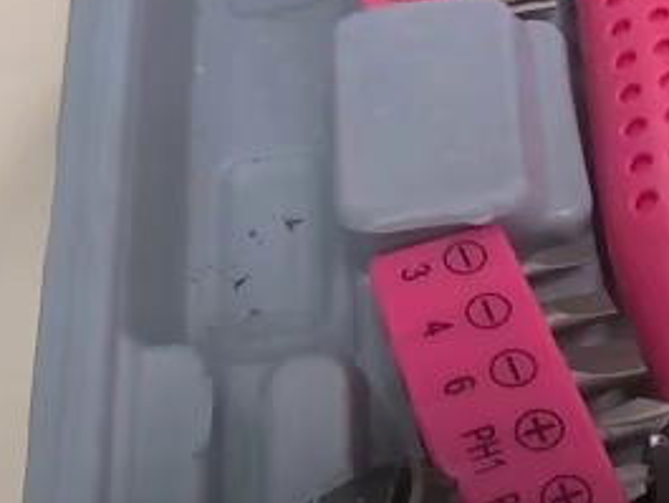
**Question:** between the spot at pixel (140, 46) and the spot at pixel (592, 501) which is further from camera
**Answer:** The spot at pixel (140, 46) lies farther out.

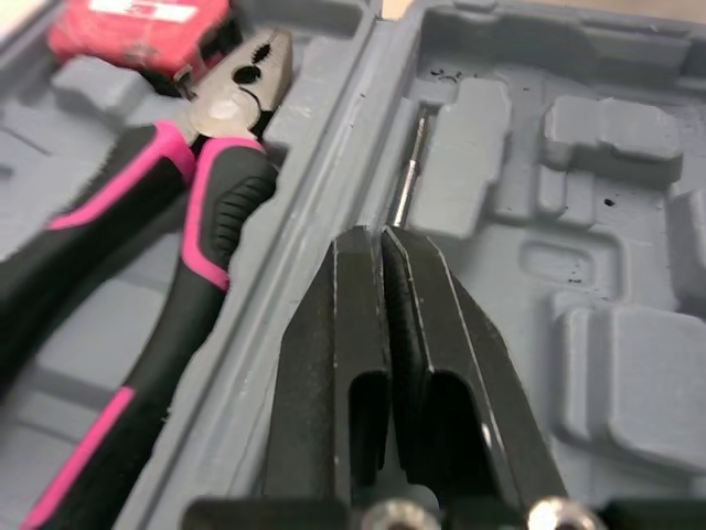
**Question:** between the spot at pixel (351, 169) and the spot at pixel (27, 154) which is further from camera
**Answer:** The spot at pixel (27, 154) lies farther out.

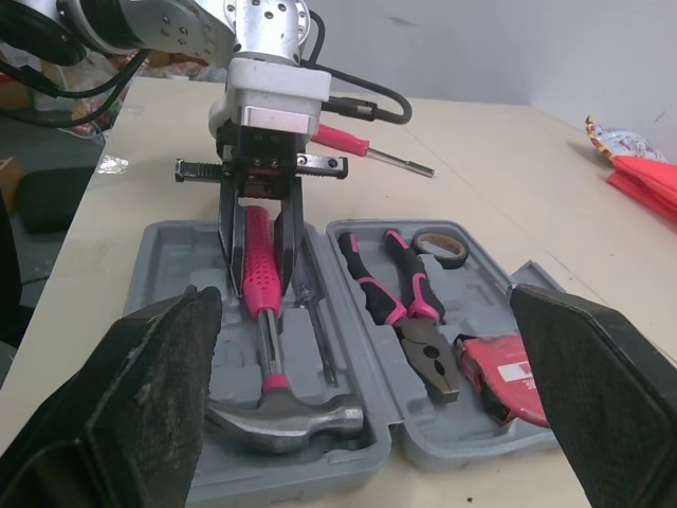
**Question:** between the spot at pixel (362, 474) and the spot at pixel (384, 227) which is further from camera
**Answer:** The spot at pixel (384, 227) lies farther out.

